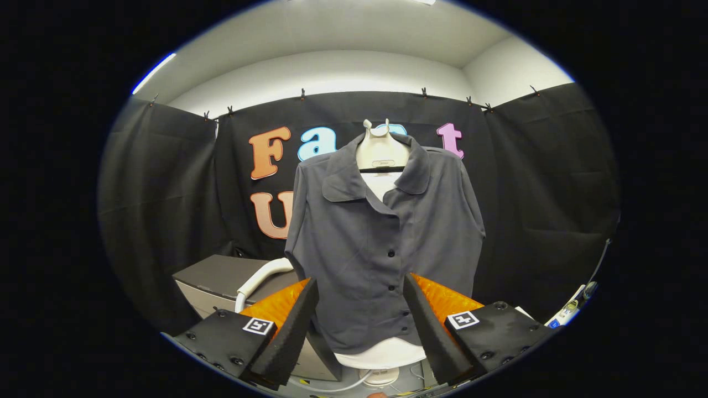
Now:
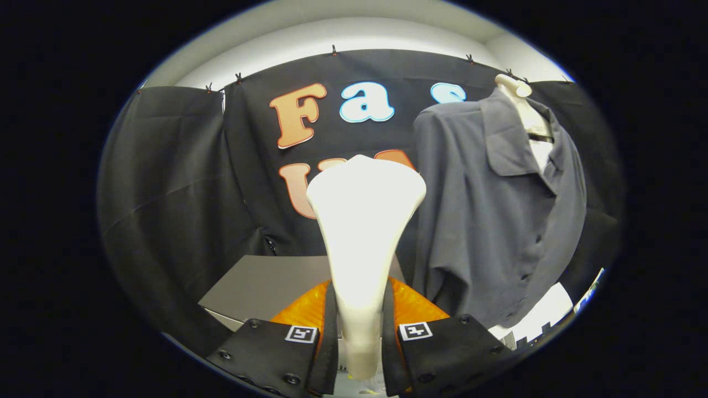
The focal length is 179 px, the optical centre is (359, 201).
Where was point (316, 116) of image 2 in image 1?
[280, 156]
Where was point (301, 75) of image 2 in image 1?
[275, 116]
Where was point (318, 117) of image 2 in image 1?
[282, 156]
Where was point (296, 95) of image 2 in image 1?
[268, 135]
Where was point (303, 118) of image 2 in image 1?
[271, 156]
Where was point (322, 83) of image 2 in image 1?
[288, 127]
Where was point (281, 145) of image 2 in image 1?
[253, 176]
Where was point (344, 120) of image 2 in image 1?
[300, 159]
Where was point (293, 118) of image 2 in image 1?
[264, 155]
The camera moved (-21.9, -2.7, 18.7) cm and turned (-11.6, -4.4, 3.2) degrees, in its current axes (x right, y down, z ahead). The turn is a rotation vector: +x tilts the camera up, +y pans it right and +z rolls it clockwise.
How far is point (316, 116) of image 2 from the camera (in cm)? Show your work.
In image 1: (280, 156)
Lens distortion: too large to triangulate
Estimated depth ≈ 72.8 cm
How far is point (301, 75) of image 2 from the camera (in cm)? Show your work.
In image 1: (275, 116)
Lens distortion: too large to triangulate
Estimated depth ≈ 64.3 cm
